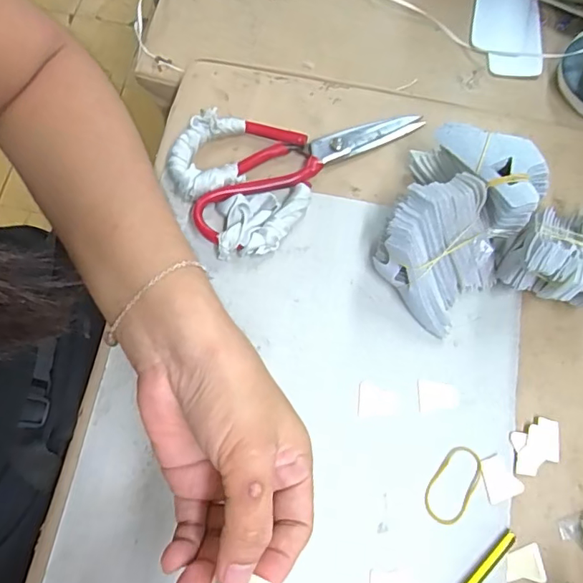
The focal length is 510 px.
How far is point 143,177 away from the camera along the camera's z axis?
278mm

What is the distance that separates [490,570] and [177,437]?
0.241 m

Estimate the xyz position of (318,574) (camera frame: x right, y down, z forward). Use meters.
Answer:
(0.018, 0.190, 0.344)

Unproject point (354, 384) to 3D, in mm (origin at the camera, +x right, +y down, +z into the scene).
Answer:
(47, 69, 382)

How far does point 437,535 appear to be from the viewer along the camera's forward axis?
35.1 centimetres

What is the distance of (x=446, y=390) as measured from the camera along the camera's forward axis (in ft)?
1.250

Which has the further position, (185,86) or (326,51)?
(326,51)

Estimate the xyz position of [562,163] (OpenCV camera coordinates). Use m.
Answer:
(0.238, -0.112, 0.450)

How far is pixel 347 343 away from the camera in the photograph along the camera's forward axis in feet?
1.279

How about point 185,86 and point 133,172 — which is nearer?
point 133,172

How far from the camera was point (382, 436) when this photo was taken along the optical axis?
370 millimetres

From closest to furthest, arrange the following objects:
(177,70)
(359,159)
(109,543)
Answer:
(109,543) → (359,159) → (177,70)

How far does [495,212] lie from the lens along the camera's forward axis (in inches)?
14.56

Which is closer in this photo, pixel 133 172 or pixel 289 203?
pixel 133 172

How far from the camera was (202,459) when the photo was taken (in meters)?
0.251

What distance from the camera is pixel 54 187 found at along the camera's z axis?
0.273 metres

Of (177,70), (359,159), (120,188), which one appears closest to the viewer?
(120,188)

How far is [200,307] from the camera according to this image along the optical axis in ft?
0.772

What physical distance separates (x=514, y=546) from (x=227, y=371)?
0.856 feet

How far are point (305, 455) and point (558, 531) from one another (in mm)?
224

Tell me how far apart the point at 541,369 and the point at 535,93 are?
0.918 feet

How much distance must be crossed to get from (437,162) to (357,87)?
0.115 meters

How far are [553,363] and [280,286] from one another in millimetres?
216
